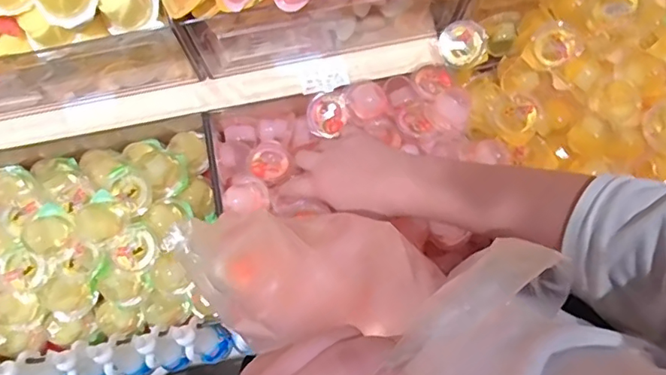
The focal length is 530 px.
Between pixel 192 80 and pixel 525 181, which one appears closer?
pixel 525 181

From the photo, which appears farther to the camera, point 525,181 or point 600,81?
point 600,81

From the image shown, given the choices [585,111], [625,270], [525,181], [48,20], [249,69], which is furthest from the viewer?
[249,69]

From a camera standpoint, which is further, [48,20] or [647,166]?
[647,166]

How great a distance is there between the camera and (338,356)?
0.211m

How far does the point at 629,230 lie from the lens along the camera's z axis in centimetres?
37.6

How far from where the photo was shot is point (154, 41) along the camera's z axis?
0.551m

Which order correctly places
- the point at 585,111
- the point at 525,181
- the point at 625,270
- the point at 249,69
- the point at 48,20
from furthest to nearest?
the point at 249,69, the point at 585,111, the point at 48,20, the point at 525,181, the point at 625,270

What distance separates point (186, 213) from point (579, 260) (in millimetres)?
418

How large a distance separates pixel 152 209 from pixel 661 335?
1.609 ft

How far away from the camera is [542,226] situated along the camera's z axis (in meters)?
0.414

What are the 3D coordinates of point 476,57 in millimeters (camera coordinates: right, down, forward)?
(175, -158, 642)

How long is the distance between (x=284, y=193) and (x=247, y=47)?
177 millimetres

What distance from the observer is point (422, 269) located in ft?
1.234

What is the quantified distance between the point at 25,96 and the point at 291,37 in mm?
312

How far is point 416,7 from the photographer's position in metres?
0.623

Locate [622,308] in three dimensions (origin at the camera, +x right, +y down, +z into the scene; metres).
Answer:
(0.226, 0.094, 0.411)

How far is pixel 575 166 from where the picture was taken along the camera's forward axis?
58.3 cm

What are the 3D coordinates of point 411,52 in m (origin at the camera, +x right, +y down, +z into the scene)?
(0.097, -0.167, 0.651)

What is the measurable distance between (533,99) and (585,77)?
0.200 feet

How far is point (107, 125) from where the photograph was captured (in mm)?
647

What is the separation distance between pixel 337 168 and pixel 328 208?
52 millimetres

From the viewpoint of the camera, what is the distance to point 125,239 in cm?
57.2
